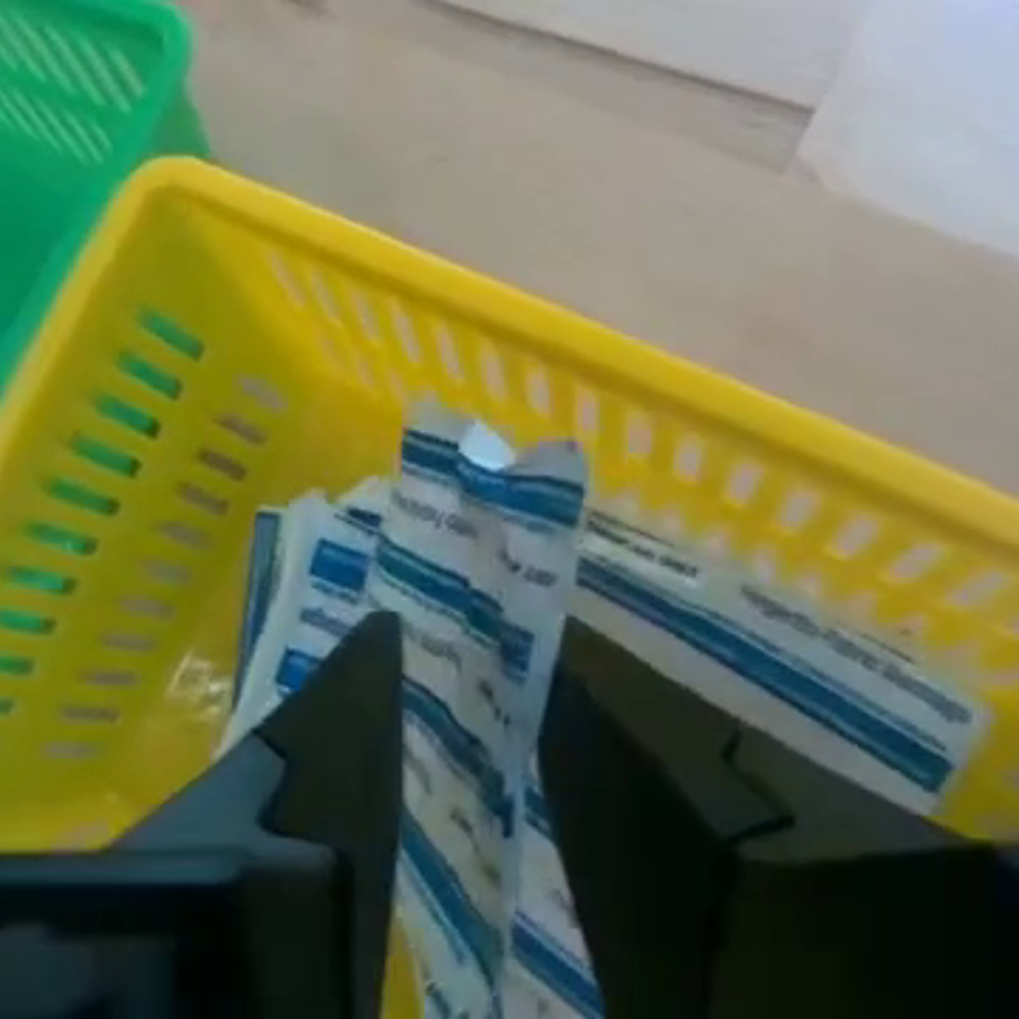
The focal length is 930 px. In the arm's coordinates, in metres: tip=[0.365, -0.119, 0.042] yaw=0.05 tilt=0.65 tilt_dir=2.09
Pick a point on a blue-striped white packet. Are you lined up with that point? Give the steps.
Blue-striped white packet: pixel (471, 553)
Going straight down, the gripper lands at: (504, 663)
Error right in the picture ≈ -0.004 m
Error up in the picture ≈ 0.014 m
Picture right, in the arm's axes = (cos(yaw), sin(yaw)) = (cos(0.05), sin(0.05)) = (0.999, 0.050)
Picture up, in the arm's axes = (-sin(yaw), cos(yaw)) = (-0.050, 0.999)
Move = error right × picture right + error up × picture up = -0.004 × (0.999, 0.050) + 0.014 × (-0.050, 0.999) = (-0.005, 0.014) m
Target = tip + move = (0.365, -0.119) + (-0.005, 0.014) = (0.360, -0.105) m
Length of the move = √((-0.005)² + 0.014²) = 0.015 m
Lined up (within 0.02 m)? 0.015 < 0.02, so yes
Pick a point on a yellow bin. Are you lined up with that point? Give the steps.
Yellow bin: pixel (63, 567)
Going straight down, the gripper lands at: (504, 663)
Error right in the picture ≈ -0.068 m
Error up in the picture ≈ 0.014 m
Picture right, in the arm's axes = (cos(yaw), sin(yaw)) = (cos(0.05), sin(0.05)) = (0.999, 0.050)
Picture up, in the arm's axes = (-sin(yaw), cos(yaw)) = (-0.050, 0.999)
Move = error right × picture right + error up × picture up = -0.068 × (0.999, 0.050) + 0.014 × (-0.050, 0.999) = (-0.069, 0.011) m
Target = tip + move = (0.365, -0.119) + (-0.069, 0.011) = (0.296, -0.108) m
Length of the move = √((-0.069)² + 0.011²) = 0.070 m
Lined up (within 0.02 m)? 0.070 ≥ 0.02, so no
